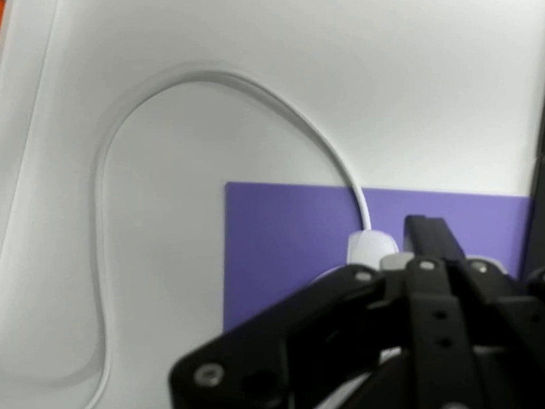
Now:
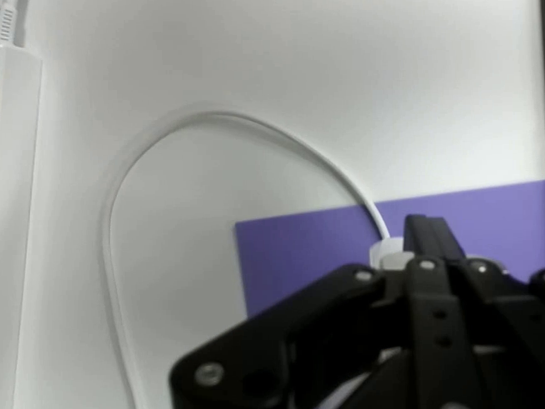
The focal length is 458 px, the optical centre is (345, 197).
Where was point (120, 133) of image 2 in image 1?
[128, 74]
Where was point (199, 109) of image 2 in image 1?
[210, 66]
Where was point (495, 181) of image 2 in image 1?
[477, 190]
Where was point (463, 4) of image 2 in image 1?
[483, 15]
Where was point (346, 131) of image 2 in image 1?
[347, 116]
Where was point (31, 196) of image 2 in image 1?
[31, 118]
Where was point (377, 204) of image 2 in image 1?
[364, 189]
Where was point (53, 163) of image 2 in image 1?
[57, 91]
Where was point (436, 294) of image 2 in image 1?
on the gripper
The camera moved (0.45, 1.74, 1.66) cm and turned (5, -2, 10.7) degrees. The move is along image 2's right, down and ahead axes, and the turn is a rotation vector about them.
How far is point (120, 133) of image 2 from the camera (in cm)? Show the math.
Same point in image 1: (128, 74)
Lens distortion: small
Without the rotation = (128, 74) rotated by (-5, 2, -10.7) degrees = (136, 157)
Parallax in y = 157 - 133 = 24 px
Pixels from centre = 157 - 197 = -40 px
Depth = (focal length * move down - pixels from centre * move ahead) / parallax = (458 * 1.74 - (-40) * 1.66) / 24 = (796.92 - (-66.4)) / 24 = 863.32 / 24 = 36.0 cm
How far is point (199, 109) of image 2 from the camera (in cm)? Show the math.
Same point in image 1: (210, 66)
Lens distortion: small
Without the rotation = (210, 66) rotated by (-5, 2, -10.7) degrees = (212, 134)
Parallax in y = 134 - 109 = 25 px
Pixels from centre = 134 - 197 = -63 px
Depth = (focal length * move down - pixels from centre * move ahead) / parallax = (458 * 1.74 - (-63) * 1.66) / 25 = (796.92 - (-104.58)) / 25 = 901.5 / 25 = 36.1 cm
